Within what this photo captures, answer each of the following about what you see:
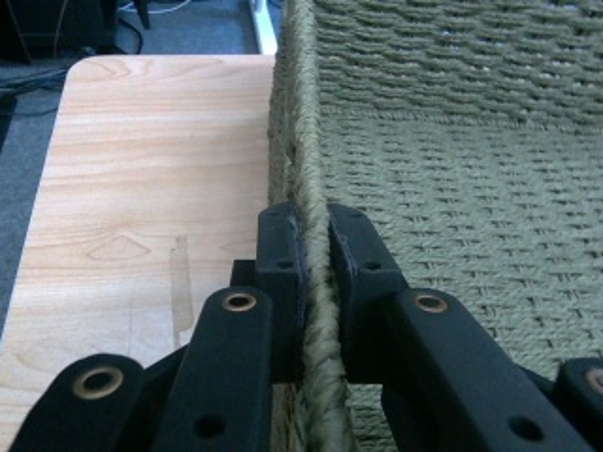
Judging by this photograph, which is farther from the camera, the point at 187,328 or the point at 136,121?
the point at 136,121

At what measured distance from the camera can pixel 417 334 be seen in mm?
66

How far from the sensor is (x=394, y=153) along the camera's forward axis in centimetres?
27.9

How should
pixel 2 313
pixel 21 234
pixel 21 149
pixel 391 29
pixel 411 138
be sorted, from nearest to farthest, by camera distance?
1. pixel 391 29
2. pixel 411 138
3. pixel 2 313
4. pixel 21 234
5. pixel 21 149

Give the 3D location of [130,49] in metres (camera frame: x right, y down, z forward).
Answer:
(-0.610, -0.630, 1.415)

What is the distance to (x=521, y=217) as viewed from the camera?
0.847 feet

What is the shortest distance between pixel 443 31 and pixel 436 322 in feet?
0.841

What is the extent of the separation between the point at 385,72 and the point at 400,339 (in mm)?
254

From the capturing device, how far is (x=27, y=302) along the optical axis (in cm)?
18.8

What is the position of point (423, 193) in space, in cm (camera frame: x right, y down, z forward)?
(7.4, -2.0, 25.9)

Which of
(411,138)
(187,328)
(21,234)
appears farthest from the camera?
(21,234)

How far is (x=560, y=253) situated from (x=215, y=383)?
0.248 m

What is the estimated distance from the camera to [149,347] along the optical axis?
0.603 feet

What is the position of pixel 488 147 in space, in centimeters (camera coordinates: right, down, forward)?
(13.2, -5.5, 29.8)

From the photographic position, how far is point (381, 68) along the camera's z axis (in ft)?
0.933

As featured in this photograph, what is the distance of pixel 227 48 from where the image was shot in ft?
4.987

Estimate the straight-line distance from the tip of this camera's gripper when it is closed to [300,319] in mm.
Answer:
34

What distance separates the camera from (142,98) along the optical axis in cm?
29.6

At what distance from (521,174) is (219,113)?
212 millimetres

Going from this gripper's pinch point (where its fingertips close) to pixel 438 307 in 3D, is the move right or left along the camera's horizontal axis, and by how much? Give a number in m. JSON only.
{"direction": "right", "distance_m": 0.023}

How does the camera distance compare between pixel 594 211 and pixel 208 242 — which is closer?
pixel 208 242

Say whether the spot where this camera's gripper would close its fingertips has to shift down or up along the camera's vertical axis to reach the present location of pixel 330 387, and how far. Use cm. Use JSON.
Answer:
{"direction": "down", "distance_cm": 2.0}

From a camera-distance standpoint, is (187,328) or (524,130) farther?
(524,130)

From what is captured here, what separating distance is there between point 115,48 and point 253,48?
1.622 feet

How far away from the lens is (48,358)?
17.4 cm

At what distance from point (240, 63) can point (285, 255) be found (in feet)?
0.974

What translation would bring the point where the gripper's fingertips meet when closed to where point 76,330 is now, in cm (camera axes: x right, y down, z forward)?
(-10.7, 4.1, 7.0)
